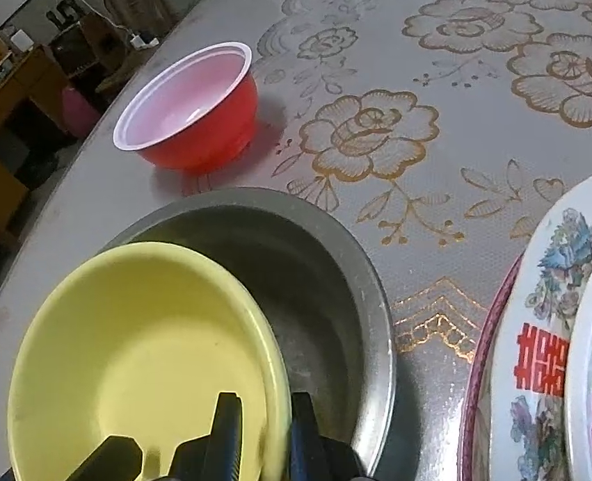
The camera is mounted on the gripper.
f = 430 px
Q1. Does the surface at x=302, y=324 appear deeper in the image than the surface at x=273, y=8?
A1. no

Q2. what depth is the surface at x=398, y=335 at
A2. 6.9 in

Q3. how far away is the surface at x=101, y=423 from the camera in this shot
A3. 6.1 in

